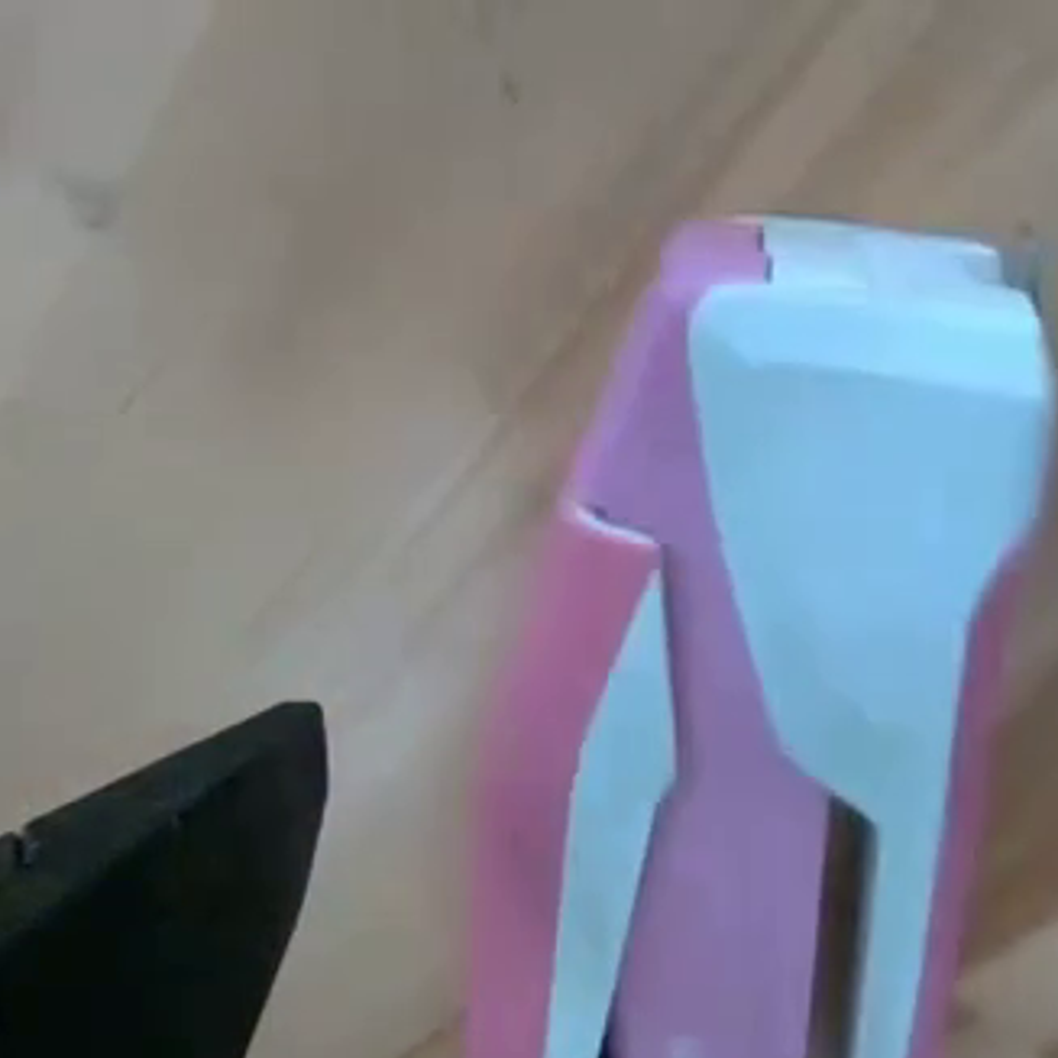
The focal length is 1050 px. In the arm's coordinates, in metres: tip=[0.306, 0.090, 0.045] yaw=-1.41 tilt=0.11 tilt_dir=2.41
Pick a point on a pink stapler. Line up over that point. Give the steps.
Pink stapler: at (749, 681)
Where the gripper would land: (712, 700)
Gap right in the image ≈ 0.004 m
Gap up in the image ≈ 0.002 m
Image right, in the arm's axes = (cos(yaw), sin(yaw)) = (cos(-1.41), sin(-1.41)) = (0.160, -0.987)
Image up, in the arm's axes = (-sin(yaw), cos(yaw)) = (0.987, 0.160)
Move = gap right × image right + gap up × image up = 0.004 × (0.160, -0.987) + 0.002 × (0.987, 0.160) = (0.003, -0.004) m
New position = tip + move = (0.306, 0.090) + (0.003, -0.004) = (0.309, 0.086) m
Length of the move = √(0.003² + (-0.004)²) = 0.005 m
Lined up before moving (within 0.02 m)? 0.005 < 0.02, so yes
